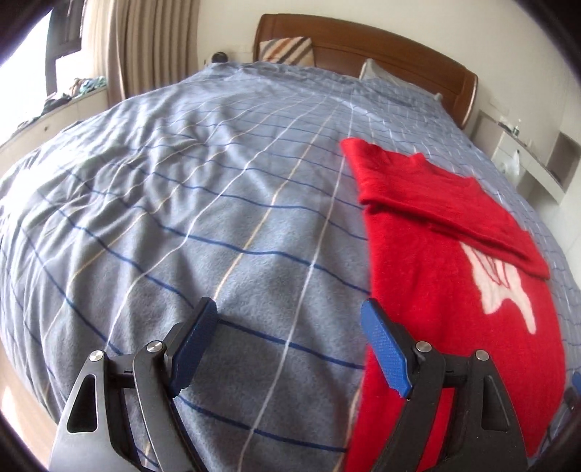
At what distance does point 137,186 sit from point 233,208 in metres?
0.113

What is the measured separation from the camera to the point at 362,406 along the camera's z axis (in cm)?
8.6

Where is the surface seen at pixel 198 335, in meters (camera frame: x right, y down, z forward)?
(-0.038, 0.040, 0.085)

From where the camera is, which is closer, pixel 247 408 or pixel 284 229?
pixel 247 408

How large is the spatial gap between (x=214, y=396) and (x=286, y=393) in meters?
0.035

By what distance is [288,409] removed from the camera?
0.087 metres

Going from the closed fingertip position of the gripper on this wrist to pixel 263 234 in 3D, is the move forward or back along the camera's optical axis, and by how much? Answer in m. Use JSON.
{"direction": "forward", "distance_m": 0.027}

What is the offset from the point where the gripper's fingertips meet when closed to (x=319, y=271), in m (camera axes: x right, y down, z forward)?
(0.020, -0.016, 0.007)

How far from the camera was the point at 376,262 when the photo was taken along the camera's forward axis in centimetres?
14.5

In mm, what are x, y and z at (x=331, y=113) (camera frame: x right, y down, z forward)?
(104, -303, 464)

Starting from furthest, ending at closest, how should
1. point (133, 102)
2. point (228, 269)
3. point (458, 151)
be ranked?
1. point (458, 151)
2. point (133, 102)
3. point (228, 269)

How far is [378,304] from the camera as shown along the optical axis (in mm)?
105

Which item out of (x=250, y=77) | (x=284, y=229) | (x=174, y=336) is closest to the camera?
(x=174, y=336)

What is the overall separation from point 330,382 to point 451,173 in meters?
0.424

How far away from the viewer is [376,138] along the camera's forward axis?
0.377m

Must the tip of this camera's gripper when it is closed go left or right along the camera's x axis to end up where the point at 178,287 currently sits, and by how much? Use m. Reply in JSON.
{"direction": "left", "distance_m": 0.064}

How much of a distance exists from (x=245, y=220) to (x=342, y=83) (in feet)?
3.814

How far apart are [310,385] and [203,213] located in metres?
0.143

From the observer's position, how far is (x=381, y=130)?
1.432ft

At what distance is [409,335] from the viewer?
0.256ft

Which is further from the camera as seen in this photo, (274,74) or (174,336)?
(274,74)

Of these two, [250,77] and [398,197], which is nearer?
[398,197]

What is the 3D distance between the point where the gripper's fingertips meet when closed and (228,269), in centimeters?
4.1

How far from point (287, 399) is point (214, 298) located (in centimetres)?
6.8

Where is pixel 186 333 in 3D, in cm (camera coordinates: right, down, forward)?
(-4.1, 3.7, 7.9)

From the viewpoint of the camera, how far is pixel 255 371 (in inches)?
3.79

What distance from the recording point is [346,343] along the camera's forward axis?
0.111 metres
